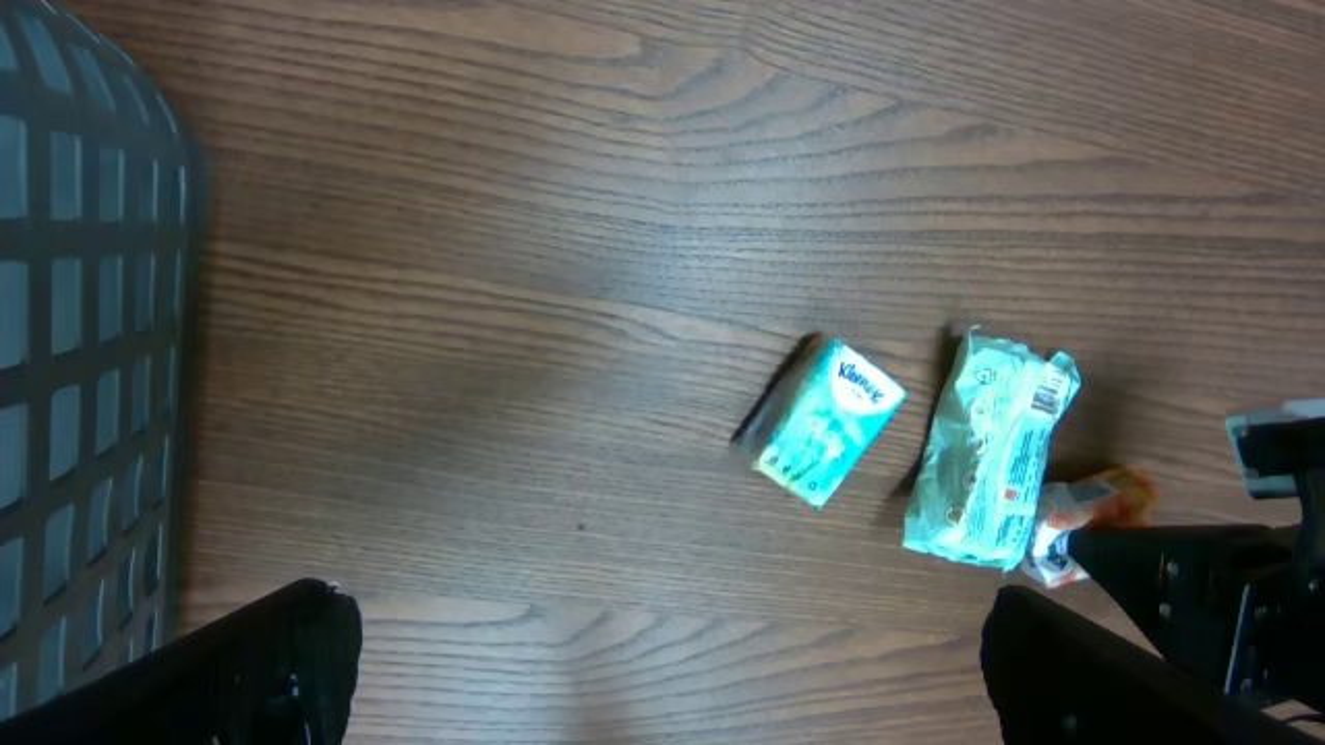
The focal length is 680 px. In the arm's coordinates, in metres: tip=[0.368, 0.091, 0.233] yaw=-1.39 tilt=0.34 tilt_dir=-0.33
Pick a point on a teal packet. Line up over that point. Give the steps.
Teal packet: at (831, 402)
Spot straight below the gripper: (580, 362)
Offset right in the image ≈ 0.118 m
Offset up in the image ≈ -0.016 m
Image right, in the arm's axes = (cos(yaw), sin(yaw)) = (cos(-1.39), sin(-1.39)) = (0.180, -0.984)
Image up, in the arm's axes = (-sin(yaw), cos(yaw)) = (0.984, 0.180)
Move = offset right · image right + offset up · image up = 0.118 · (0.180, -0.984) + (-0.016) · (0.984, 0.180) = (0.005, -0.119) m
Target = tip + move = (0.368, 0.091) + (0.005, -0.119) = (0.373, -0.028) m
Length of the move = √(0.005² + (-0.119)²) = 0.119 m
Lined up before the move (within 0.02 m)? 0.119 ≥ 0.02, so no
